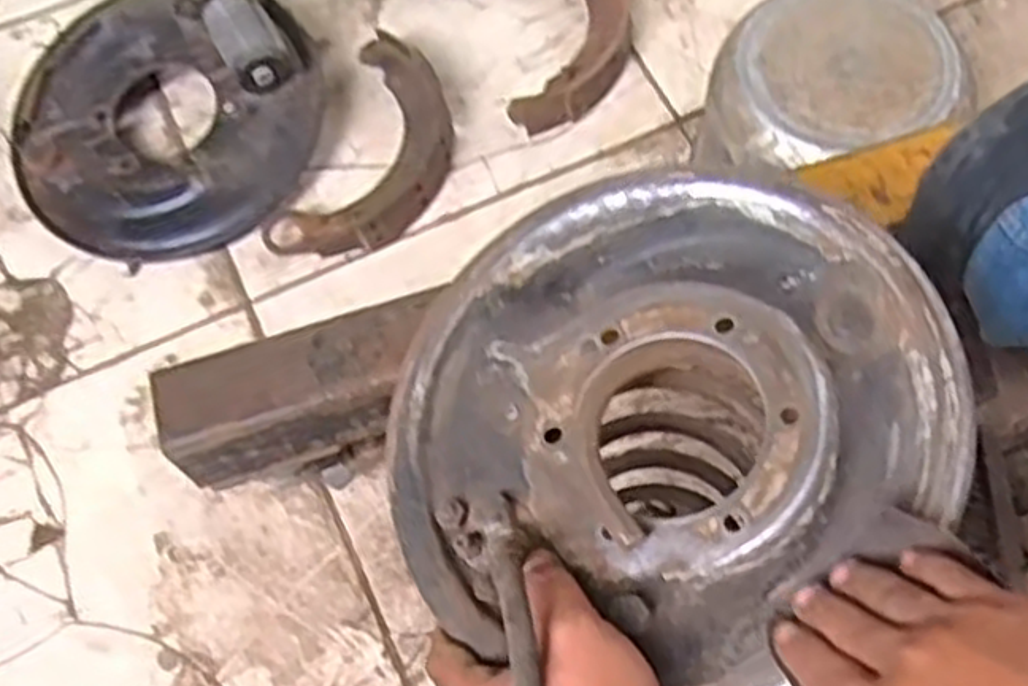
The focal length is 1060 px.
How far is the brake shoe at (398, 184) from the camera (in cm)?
91.7
